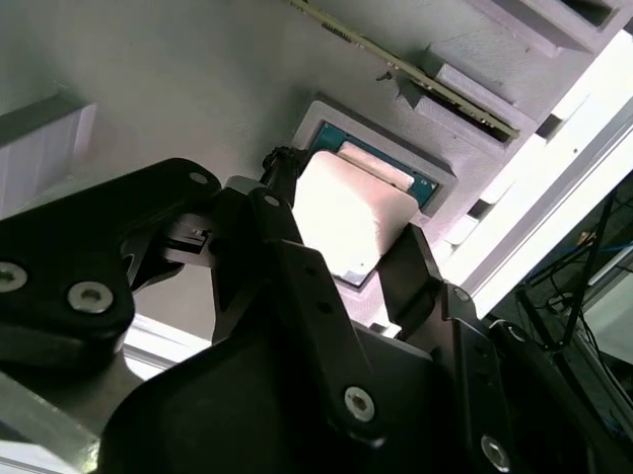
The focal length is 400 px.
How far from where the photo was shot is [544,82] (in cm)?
13.2

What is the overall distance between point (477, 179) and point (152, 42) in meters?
0.124

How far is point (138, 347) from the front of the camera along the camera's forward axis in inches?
8.65

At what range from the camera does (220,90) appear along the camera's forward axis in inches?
5.45

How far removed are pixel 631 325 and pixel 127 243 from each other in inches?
55.85

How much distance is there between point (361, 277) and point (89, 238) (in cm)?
10.7

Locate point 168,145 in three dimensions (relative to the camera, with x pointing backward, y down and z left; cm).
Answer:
(-15.0, -3.4, 5.5)

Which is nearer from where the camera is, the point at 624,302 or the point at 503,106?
the point at 503,106

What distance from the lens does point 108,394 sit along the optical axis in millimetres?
63

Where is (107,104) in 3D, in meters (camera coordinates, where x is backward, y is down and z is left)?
(-0.142, -0.047, 0.075)

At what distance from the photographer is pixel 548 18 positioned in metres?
0.102

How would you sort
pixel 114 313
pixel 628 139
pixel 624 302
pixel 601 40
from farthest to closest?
1. pixel 624 302
2. pixel 628 139
3. pixel 601 40
4. pixel 114 313

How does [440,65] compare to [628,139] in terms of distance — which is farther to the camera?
[628,139]

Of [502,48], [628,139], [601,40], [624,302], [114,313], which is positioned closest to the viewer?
[114,313]

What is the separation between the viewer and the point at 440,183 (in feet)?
0.461

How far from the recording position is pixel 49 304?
61mm

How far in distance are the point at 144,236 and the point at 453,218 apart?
0.119 m

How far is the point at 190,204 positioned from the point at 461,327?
74mm

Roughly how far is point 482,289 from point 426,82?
0.114 metres

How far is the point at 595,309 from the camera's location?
1094 mm

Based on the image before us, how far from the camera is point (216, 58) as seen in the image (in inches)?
5.22

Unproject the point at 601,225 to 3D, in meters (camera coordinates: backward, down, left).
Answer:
(-0.988, -0.029, -0.709)

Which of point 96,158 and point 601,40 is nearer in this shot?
point 601,40
